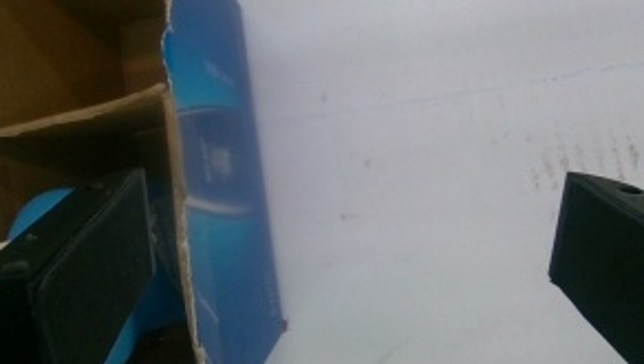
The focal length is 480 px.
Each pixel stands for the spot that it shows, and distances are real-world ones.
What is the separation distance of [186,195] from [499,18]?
0.878 ft

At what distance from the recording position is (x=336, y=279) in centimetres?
35.3

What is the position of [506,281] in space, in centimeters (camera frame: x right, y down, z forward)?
(13.0, 7.0, 34.8)

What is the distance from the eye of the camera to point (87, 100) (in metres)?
0.29

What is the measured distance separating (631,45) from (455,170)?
0.489 feet

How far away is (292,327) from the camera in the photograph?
14.04 inches

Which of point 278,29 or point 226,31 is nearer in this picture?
point 226,31

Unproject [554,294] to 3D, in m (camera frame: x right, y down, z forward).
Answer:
(0.164, 0.079, 0.349)

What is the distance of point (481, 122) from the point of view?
0.34 m

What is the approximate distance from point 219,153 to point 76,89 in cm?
11.2

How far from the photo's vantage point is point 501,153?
0.34m

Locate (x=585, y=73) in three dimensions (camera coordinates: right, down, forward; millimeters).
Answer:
(184, -76, 337)

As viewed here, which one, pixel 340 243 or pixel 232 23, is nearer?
pixel 232 23

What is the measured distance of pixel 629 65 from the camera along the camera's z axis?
0.34 metres

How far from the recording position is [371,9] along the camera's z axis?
0.35 m

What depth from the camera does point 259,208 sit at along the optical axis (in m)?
0.33

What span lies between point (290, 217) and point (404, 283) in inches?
3.76

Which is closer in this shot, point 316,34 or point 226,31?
point 226,31

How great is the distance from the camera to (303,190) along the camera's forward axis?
35.4cm

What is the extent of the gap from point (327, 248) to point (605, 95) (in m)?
0.22

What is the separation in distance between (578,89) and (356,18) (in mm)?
164
